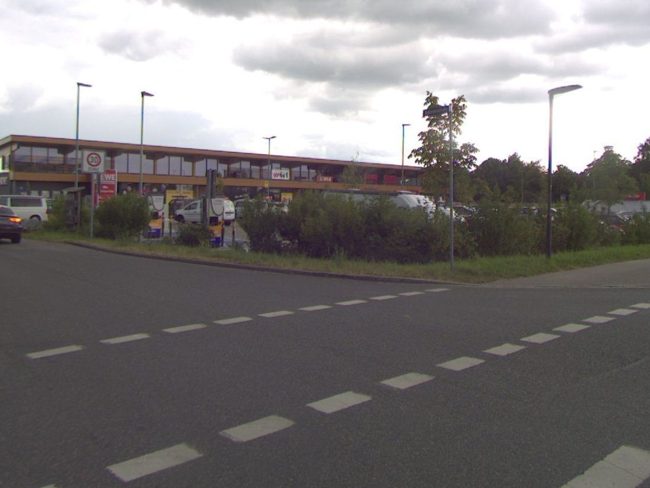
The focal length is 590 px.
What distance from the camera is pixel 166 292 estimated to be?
979 centimetres

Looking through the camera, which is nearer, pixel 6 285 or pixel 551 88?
pixel 6 285

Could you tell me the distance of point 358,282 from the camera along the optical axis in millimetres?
11446

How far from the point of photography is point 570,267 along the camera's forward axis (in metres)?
13.6

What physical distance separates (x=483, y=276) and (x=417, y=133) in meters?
7.39

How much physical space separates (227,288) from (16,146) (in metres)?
63.0

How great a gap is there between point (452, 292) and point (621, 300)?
8.15ft

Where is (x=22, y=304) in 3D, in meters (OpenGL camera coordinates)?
(-4.44, -0.85, -8.70)

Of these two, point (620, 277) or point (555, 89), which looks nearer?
point (620, 277)

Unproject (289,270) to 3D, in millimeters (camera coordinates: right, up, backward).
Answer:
(-805, -566, -13385)

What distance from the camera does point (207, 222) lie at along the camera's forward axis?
68.7 ft

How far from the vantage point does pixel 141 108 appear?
2614 cm

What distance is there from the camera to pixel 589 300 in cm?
870

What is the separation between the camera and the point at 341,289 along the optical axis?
10.4 metres

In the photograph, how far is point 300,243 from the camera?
21042 millimetres

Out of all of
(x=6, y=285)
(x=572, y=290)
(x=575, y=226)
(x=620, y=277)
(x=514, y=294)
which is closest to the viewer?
(x=514, y=294)

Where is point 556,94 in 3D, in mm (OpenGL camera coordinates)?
(5366, 3350, -13485)

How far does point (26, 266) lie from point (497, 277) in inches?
413

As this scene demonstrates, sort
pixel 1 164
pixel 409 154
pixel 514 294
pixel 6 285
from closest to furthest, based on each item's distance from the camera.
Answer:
pixel 514 294, pixel 6 285, pixel 409 154, pixel 1 164

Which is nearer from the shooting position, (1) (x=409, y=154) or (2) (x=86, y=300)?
(2) (x=86, y=300)

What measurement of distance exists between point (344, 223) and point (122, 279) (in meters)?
7.34

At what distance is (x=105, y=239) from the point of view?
838 inches

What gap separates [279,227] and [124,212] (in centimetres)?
614
